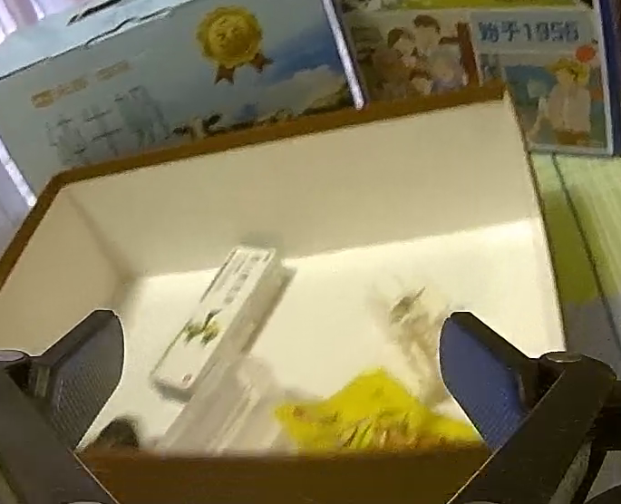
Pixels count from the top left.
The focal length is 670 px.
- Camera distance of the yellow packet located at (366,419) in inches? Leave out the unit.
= 15.3
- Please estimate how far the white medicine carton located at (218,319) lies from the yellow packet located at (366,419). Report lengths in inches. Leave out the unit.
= 5.0
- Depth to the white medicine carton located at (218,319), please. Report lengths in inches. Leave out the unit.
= 18.0
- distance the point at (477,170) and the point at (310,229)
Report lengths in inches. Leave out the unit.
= 5.1
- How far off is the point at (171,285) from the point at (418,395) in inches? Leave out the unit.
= 9.3
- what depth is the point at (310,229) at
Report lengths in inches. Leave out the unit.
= 19.6
